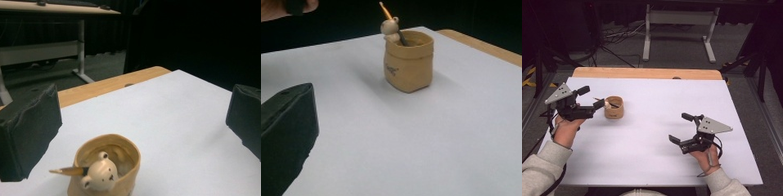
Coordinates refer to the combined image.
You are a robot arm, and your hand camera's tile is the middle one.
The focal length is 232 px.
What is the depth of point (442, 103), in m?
0.335
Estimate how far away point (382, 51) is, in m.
0.508
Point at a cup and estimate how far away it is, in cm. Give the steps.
Position in the image: (409, 61)
Edge pixels: (384, 61), (432, 61)
Size in pixels = 432 - 384 = 48 px
Physical size ~ 7.5 cm
Depth = focal length * physical size / size in pixels = 232 * 7.5 / 48 = 36.2 cm
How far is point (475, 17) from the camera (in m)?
1.536
